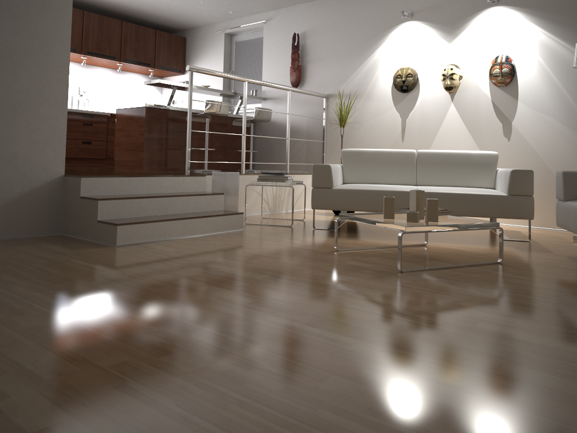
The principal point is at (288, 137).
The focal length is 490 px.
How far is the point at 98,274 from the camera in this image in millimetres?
2494

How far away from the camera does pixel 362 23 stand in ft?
20.5

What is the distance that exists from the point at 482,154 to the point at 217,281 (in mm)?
3090

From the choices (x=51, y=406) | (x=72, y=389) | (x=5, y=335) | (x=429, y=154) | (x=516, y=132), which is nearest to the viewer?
(x=51, y=406)

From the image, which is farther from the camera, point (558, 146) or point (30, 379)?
point (558, 146)

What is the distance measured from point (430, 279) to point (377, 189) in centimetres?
161

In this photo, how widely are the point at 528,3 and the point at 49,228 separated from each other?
488cm

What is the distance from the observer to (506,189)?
391 cm

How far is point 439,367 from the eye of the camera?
1.45 meters

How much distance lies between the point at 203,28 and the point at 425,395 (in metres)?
7.57

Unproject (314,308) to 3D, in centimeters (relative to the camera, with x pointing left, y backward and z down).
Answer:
(-11, -201, 69)

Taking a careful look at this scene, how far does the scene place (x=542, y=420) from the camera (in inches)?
45.5

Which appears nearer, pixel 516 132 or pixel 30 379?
pixel 30 379

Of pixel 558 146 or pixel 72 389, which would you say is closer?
pixel 72 389

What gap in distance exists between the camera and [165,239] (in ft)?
11.7

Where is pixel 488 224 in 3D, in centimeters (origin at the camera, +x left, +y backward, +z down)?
(-121, -300, 53)

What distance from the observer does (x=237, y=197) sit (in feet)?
15.6

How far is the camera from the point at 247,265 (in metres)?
2.78

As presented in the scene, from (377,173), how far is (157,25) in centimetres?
509

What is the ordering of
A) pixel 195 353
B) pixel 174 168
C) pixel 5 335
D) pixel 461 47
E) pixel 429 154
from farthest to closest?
pixel 174 168 > pixel 461 47 > pixel 429 154 > pixel 5 335 > pixel 195 353

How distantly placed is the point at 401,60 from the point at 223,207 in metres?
2.80

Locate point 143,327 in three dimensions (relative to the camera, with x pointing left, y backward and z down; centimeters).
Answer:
(51, -172, 66)

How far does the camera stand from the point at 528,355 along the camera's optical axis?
5.11 ft
